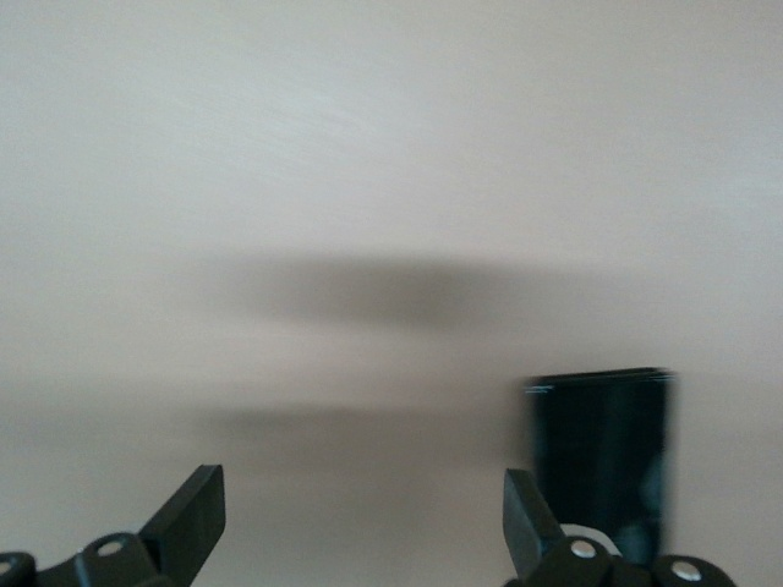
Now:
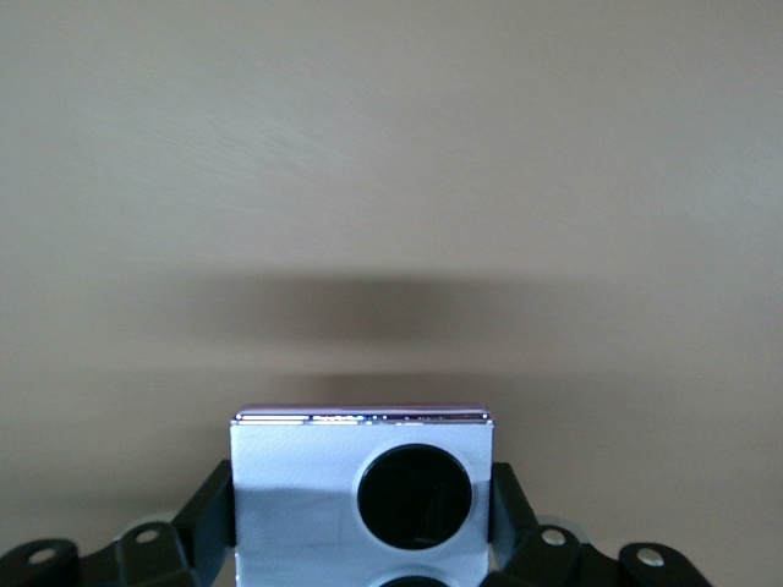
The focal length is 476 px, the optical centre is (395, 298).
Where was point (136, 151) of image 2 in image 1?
[189, 116]
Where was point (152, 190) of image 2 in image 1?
[201, 153]
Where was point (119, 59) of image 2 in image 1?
[177, 30]
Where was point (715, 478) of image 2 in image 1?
[717, 464]
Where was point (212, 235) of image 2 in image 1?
[252, 198]
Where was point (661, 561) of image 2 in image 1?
on the gripper
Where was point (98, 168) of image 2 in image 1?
[154, 131]
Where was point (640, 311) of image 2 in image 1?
[655, 295]
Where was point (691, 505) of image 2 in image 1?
[692, 487]
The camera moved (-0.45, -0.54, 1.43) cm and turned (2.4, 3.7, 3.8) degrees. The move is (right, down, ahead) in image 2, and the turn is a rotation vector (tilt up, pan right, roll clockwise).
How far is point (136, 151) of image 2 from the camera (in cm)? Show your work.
In image 1: (189, 116)
Lens distortion: small
Without the rotation = (189, 116) rotated by (-2.4, -3.7, -3.8) degrees = (143, 148)
Shift in x = 143 − 136 = 7 px, too small to triangulate
Estimated depth ≈ 18.8 cm
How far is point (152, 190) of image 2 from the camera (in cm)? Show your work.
In image 1: (201, 153)
Lens distortion: small
Without the rotation = (201, 153) rotated by (-2.4, -3.7, -3.8) degrees = (158, 185)
Shift in x = 158 − 152 = 6 px, too small to triangulate
Estimated depth ≈ 19.1 cm
